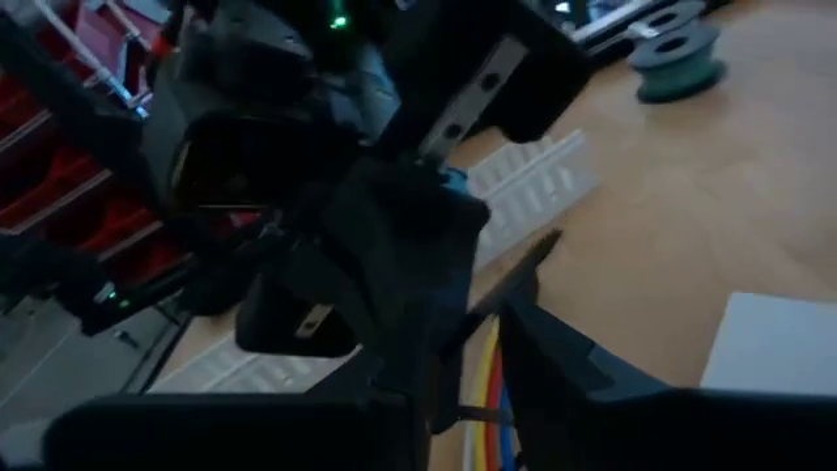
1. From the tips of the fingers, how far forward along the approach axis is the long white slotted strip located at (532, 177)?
19.0 cm
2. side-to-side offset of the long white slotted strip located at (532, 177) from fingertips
right 6.4 cm
